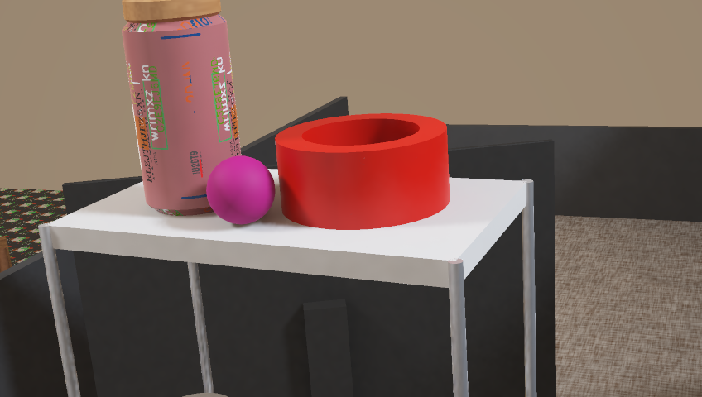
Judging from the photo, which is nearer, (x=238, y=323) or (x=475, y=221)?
(x=475, y=221)

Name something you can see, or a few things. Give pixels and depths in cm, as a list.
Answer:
- ball [240, 189]: 55.4 cm

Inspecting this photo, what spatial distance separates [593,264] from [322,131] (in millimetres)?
1516

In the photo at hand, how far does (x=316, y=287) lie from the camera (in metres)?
1.198

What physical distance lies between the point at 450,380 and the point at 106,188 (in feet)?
1.712

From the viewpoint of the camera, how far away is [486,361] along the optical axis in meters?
1.249

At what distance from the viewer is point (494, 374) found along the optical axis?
1.255m

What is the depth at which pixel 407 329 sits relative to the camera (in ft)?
4.022

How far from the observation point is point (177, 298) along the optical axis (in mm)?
1187

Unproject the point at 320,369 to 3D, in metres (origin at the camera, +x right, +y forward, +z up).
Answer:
(-0.039, 1.202, -0.223)

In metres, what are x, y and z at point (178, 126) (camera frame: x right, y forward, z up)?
(-0.109, 0.582, 0.046)

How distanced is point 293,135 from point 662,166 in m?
1.816

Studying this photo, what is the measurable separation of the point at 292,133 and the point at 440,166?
101 mm

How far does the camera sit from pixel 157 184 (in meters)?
0.598

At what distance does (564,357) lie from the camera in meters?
1.609

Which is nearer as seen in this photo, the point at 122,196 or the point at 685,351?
the point at 122,196

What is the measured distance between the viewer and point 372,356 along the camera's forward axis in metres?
1.233

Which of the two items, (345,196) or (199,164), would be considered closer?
(345,196)
